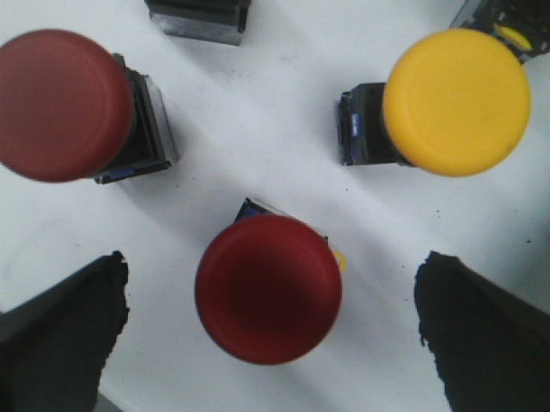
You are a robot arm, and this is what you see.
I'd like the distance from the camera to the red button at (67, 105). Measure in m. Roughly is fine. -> 0.10 metres.
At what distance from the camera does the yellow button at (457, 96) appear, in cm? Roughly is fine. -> 11 centimetres.
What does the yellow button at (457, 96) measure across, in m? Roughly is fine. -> 0.04 metres.
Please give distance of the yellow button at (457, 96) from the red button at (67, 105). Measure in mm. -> 97 millimetres.
